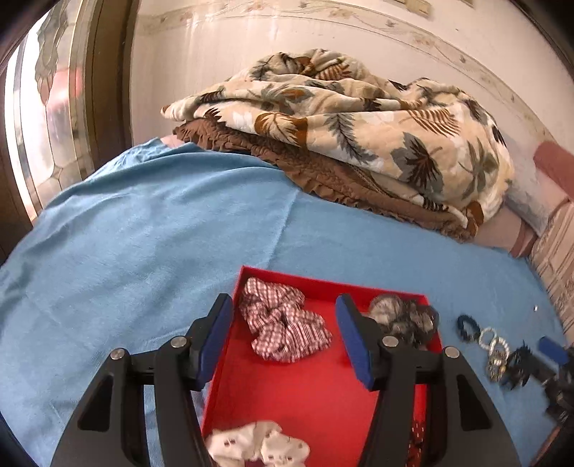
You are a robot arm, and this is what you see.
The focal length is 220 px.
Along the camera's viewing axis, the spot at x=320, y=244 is 13 in out.
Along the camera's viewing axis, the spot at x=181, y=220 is 12 in out.
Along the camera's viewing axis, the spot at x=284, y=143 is 18 in out.
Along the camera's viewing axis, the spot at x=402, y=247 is 15 in out.
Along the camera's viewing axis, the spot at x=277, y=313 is 8 in out.
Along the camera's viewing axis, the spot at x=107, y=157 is 26 in out.
